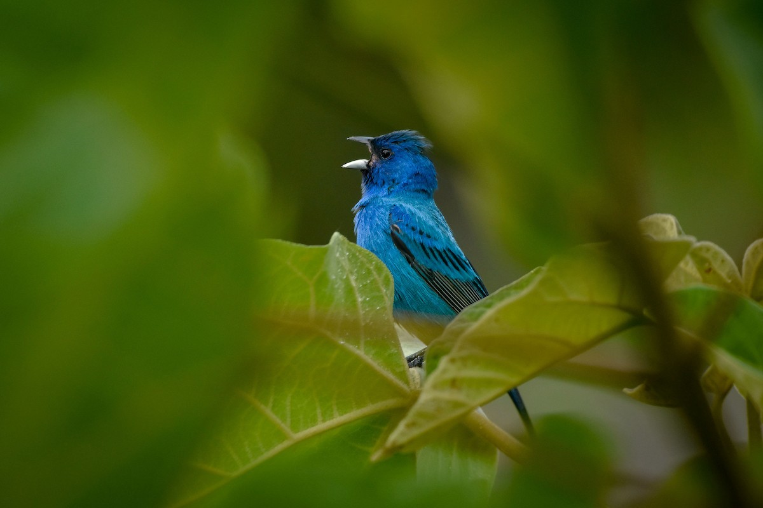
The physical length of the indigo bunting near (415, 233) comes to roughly 13 centimetres.
